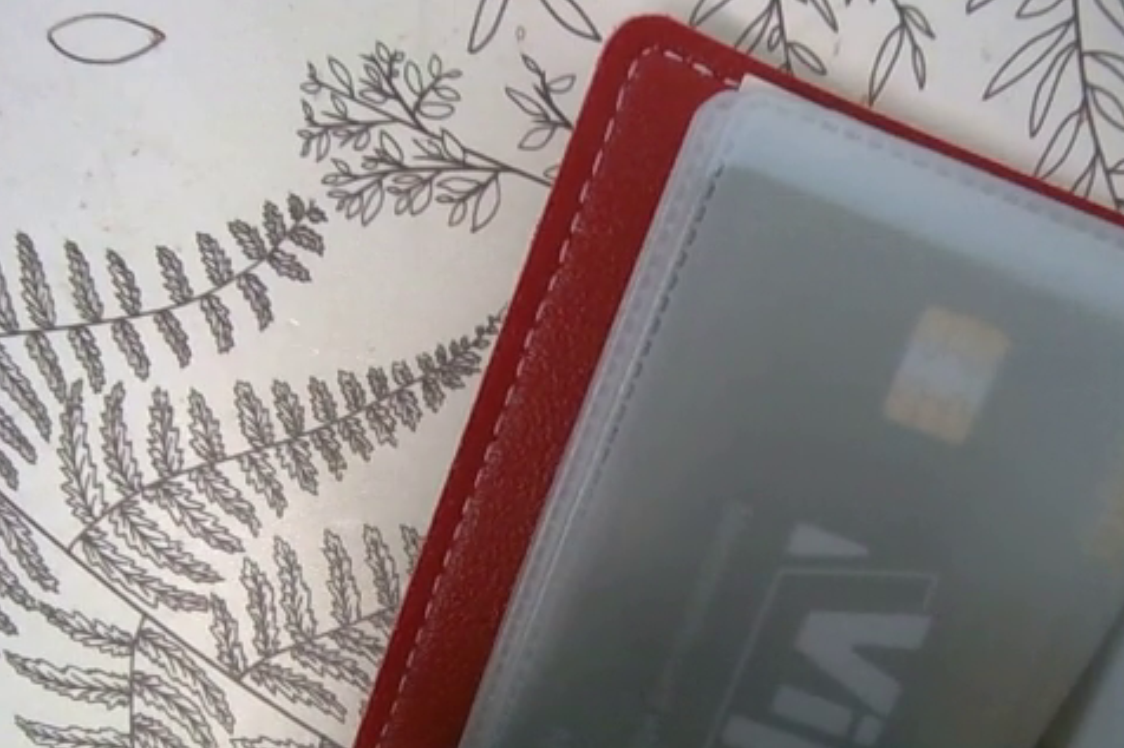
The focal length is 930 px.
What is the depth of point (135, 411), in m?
0.10
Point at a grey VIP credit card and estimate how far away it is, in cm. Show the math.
Pixel: (881, 496)
Edges: (571, 525), (1028, 747)
Size in pixels = √((1028 - 571)² + (747 - 525)²) = 508 px
Actual size ≈ 5.0 cm
Distance = focal length × actual size / size in pixels = 930 × 5.0 / 508 = 9.2 cm
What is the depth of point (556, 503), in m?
0.09
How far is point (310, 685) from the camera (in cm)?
10.6
